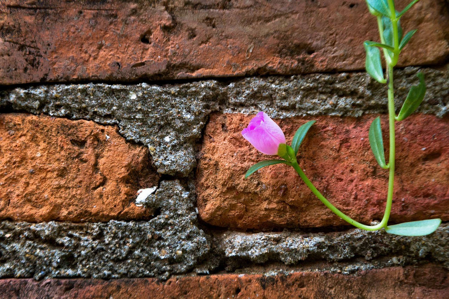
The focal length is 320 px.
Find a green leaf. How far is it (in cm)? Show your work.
Position in the image: (415, 227)
Opposite edges: (385, 230), (440, 223)
Apparent span = sqrt((440 - 385)**2 + (230 - 223)**2) = 55 px
Actual span ~ 2.6 cm
Distance = focal length * actual span / apparent span = 320 * 2.6 / 55 = 15.1 cm
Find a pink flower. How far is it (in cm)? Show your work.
Position in the image: (264, 134)
Opposite edges: (251, 120), (277, 149)
Apparent span = sqrt((277 - 251)**2 + (149 - 120)**2) = 39 px
Actual span ~ 1.9 cm
Distance = focal length * actual span / apparent span = 320 * 1.9 / 39 = 15.6 cm
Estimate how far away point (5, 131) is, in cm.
17.8
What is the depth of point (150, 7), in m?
0.179
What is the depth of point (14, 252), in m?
0.172
